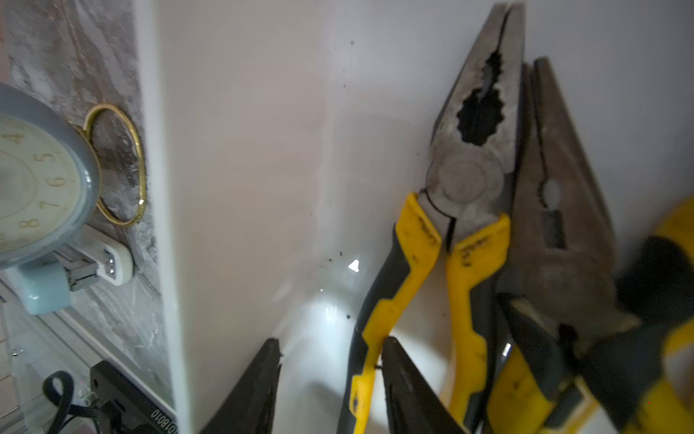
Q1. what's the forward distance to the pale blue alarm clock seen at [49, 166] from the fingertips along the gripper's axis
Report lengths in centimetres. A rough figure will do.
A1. 6 cm.

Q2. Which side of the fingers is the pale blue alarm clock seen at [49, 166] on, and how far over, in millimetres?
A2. 147 mm to the left.

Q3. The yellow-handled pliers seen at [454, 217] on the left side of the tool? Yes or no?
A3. No.

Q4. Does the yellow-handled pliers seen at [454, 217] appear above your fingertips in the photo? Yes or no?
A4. Yes.

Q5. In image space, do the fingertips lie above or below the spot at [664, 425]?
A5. Above.

